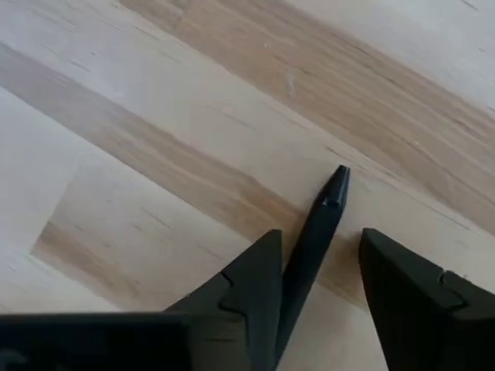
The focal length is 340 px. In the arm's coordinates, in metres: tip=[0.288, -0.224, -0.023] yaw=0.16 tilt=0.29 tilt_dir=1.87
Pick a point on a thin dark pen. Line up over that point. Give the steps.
Thin dark pen: pixel (329, 206)
Where the gripper would land: (325, 243)
Error right in the image: about 0.000 m
Error up in the image: about 0.014 m
Image right, in the arm's axes = (cos(yaw), sin(yaw)) = (cos(0.16), sin(0.16)) = (0.987, 0.159)
Image up, in the arm's axes = (-sin(yaw), cos(yaw)) = (-0.159, 0.987)
Move = error right * image right + error up * image up = 0.000 * (0.987, 0.159) + 0.014 * (-0.159, 0.987) = (-0.002, 0.014) m
Goal = tip + move = (0.288, -0.224) + (-0.002, 0.014) = (0.286, -0.210) m
Length of the move = sqrt((-0.002)^2 + 0.014^2) = 0.014 m
Lined up before the move (within 0.02 m)? 0.014 < 0.02, so yes
